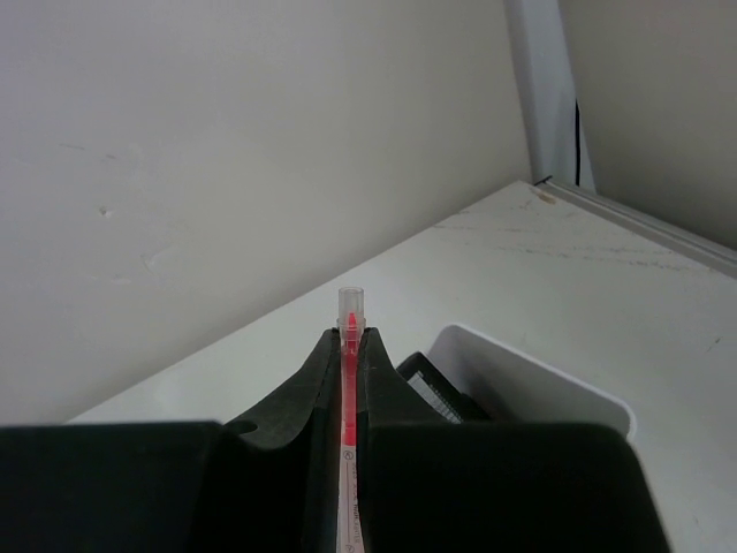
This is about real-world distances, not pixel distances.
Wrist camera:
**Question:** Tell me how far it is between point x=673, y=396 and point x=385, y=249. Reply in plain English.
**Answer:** Roughly 0.329 m in a straight line.

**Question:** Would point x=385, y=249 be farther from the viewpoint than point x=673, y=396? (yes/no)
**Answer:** Yes

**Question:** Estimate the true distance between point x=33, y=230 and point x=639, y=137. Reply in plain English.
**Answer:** Looks like 0.597 m.

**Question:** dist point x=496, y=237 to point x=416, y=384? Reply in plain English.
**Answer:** It's about 0.313 m.

